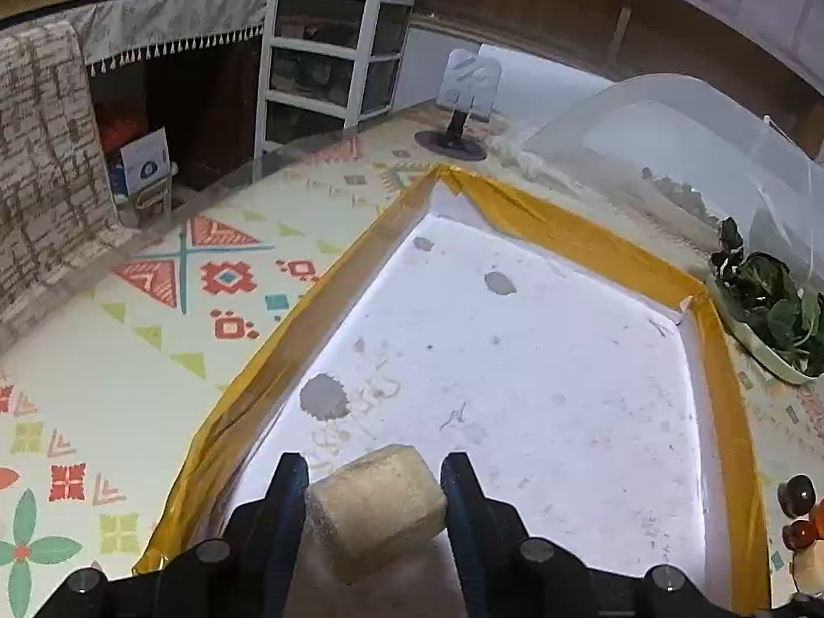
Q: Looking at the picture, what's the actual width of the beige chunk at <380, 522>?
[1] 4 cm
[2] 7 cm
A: [1] 4 cm
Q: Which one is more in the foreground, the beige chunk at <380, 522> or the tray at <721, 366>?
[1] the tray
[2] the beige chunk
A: [2] the beige chunk
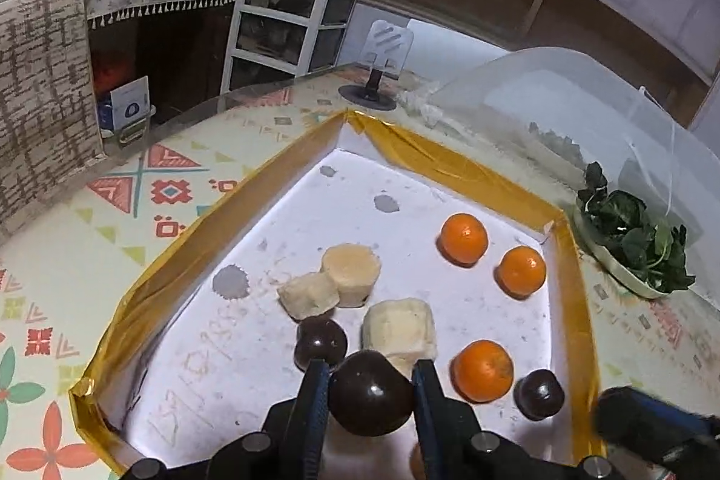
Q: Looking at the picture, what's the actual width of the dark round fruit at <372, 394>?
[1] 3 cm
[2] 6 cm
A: [1] 3 cm
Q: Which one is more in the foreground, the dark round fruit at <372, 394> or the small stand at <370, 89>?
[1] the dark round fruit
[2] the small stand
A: [1] the dark round fruit
